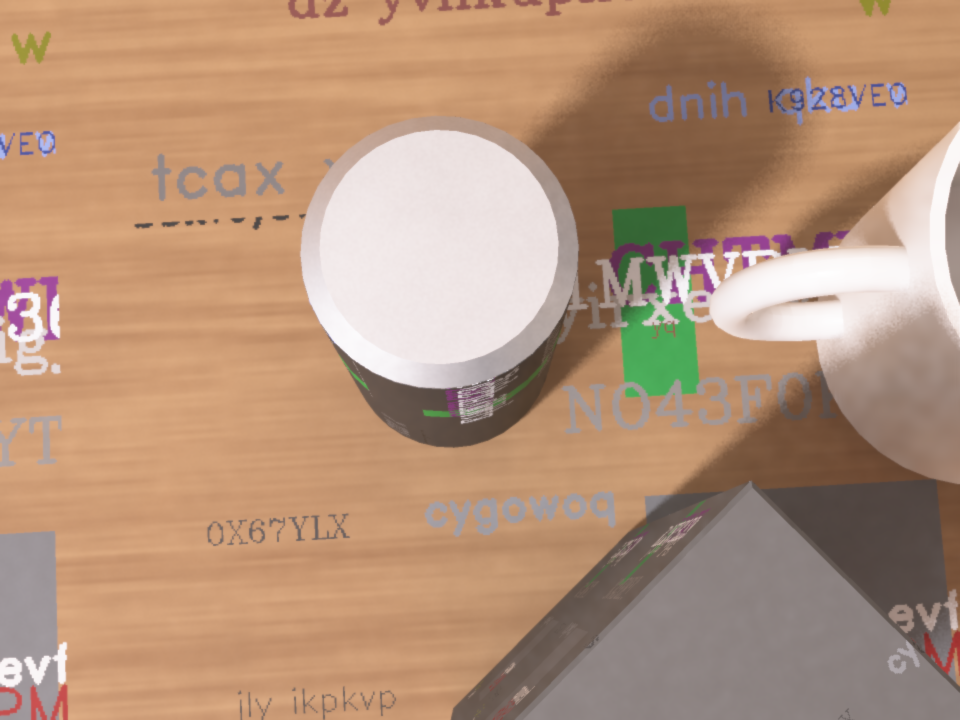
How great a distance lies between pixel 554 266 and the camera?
306 mm

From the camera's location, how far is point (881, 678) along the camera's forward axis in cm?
23.2

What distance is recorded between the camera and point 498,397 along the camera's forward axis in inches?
13.52

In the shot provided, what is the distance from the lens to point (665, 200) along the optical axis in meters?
0.45

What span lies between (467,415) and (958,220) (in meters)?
0.16

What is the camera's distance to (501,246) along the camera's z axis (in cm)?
30.6

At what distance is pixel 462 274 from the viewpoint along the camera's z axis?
30.6 cm

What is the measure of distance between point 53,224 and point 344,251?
0.544ft

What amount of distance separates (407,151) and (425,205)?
11mm

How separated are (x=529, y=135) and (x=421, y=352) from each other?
158 mm

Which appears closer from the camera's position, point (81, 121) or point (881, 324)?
point (881, 324)

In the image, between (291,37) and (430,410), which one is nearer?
(430,410)

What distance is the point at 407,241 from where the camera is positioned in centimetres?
30.7

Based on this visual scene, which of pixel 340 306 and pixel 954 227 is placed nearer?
pixel 340 306

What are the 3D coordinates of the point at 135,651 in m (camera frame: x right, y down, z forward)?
(-0.090, 0.077, 0.428)

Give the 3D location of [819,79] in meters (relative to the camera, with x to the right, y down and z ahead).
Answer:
(0.094, -0.077, 0.450)

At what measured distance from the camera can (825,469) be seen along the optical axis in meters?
0.43
